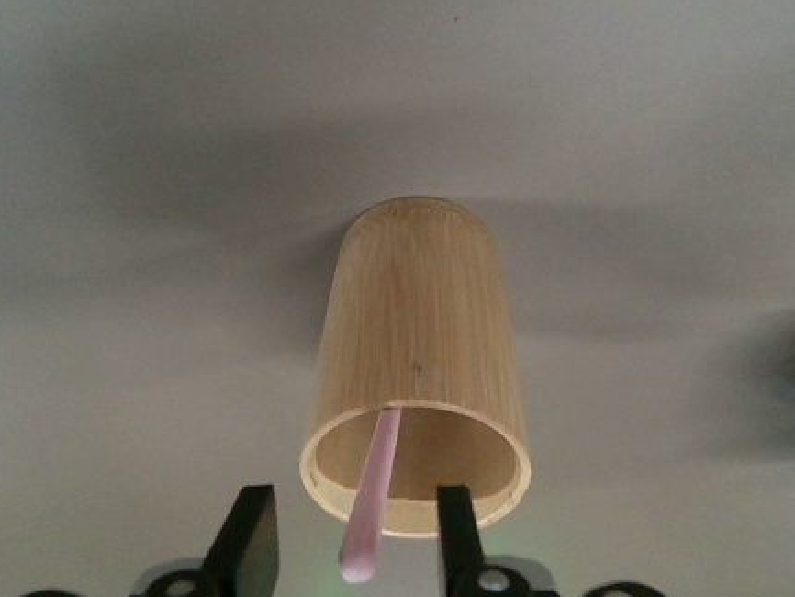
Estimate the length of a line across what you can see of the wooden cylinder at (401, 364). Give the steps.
Physical size: about 14.4 cm
Opposite edges: (382, 204), (423, 534)
Apparent size = sqrt((423 - 382)^2 + (534 - 204)^2) = 333 px
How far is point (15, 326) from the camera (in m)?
0.389
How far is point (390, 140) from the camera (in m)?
0.316
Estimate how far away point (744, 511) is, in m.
0.471
